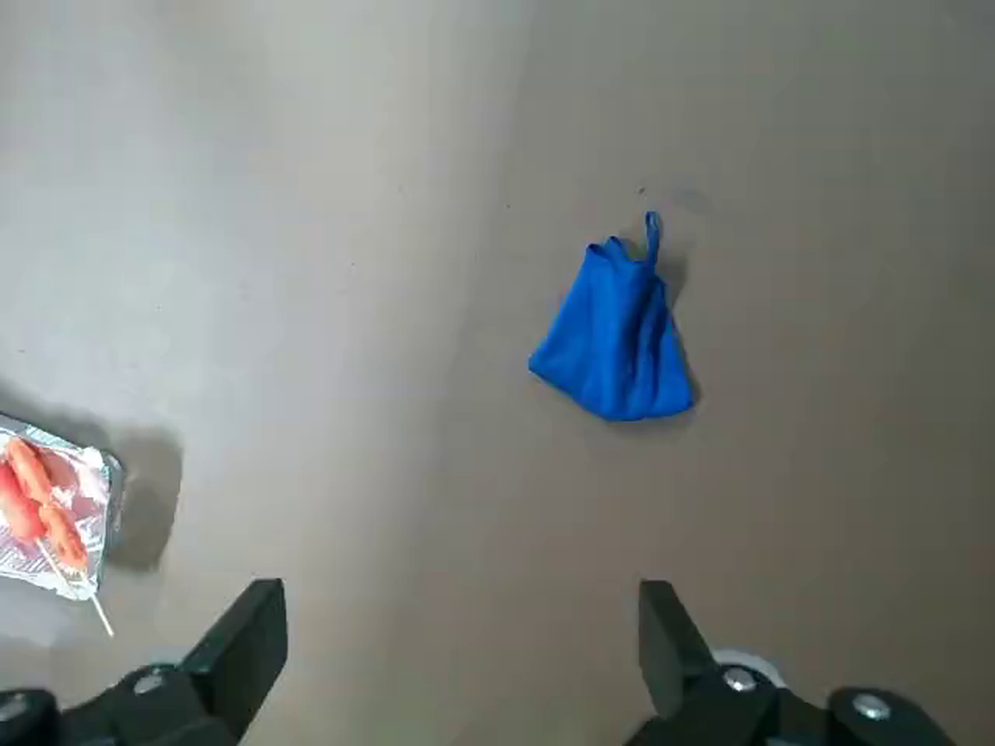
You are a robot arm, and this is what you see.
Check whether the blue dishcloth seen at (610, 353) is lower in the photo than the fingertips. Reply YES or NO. NO.
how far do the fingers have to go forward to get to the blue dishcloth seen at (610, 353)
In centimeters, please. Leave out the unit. 40.6
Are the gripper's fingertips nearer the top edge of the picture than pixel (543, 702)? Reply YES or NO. YES.
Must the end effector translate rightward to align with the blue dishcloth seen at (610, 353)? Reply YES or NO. YES.
